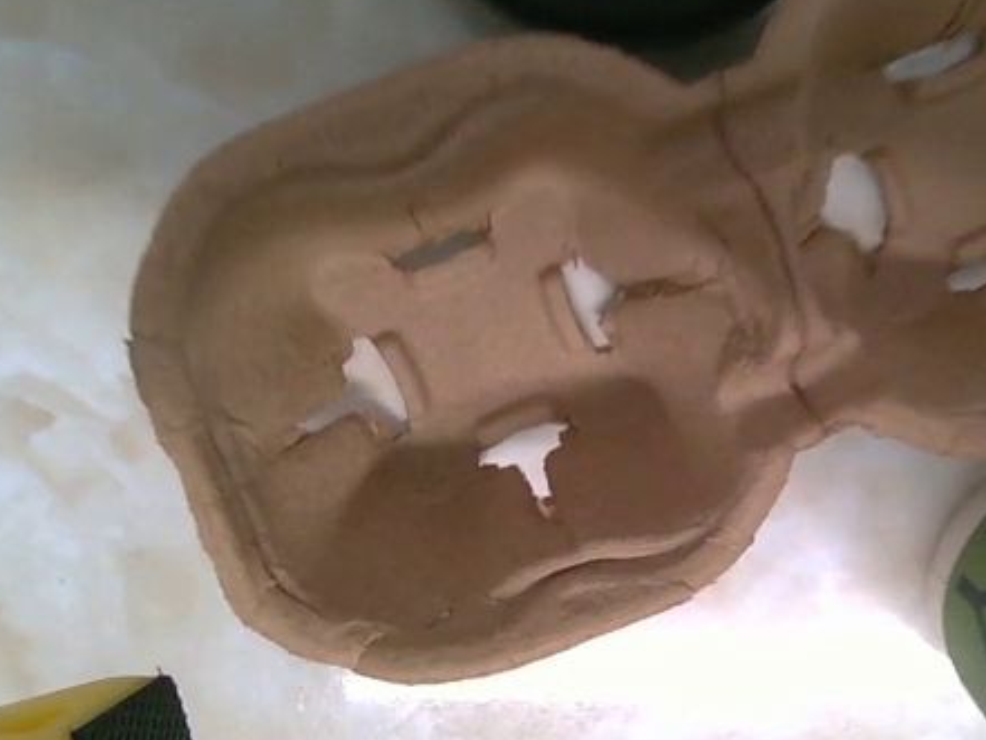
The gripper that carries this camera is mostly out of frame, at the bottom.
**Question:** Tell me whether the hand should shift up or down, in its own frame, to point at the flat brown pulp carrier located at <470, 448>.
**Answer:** Down

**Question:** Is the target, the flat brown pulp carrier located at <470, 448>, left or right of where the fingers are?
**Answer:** Left

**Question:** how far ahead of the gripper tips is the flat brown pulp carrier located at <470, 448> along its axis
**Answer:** Approximately 101 mm

